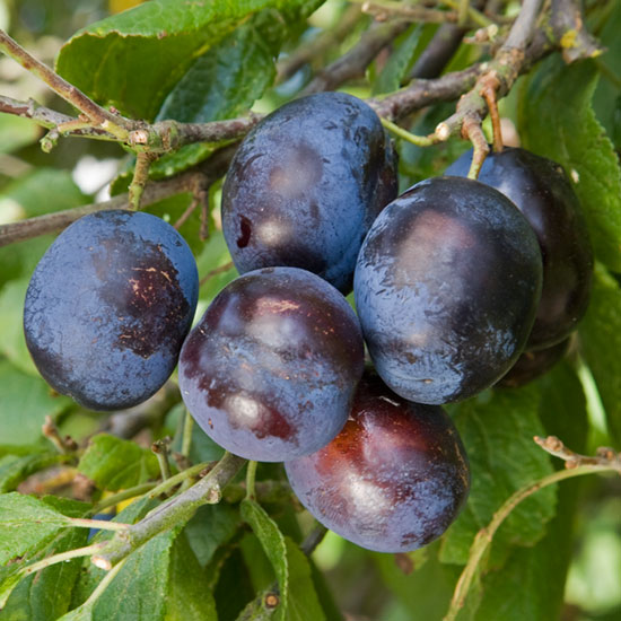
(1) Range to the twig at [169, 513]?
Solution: Approximately 246mm.
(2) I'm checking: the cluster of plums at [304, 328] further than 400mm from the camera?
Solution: No.
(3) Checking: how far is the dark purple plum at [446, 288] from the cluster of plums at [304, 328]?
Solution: Approximately 30mm.
